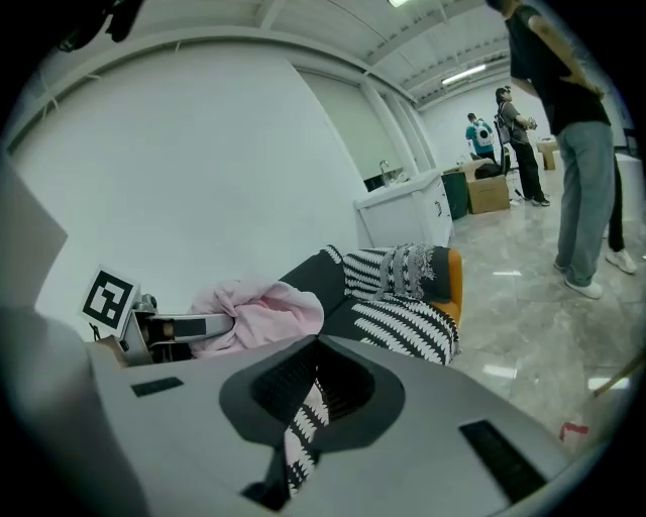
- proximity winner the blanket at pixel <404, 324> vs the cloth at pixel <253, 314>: the cloth
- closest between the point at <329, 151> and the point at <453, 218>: the point at <329, 151>
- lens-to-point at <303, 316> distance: 0.225 m
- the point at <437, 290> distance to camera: 0.495 m
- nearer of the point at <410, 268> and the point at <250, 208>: the point at <410, 268>
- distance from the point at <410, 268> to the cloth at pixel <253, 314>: 0.567 m
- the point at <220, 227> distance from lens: 0.614 m
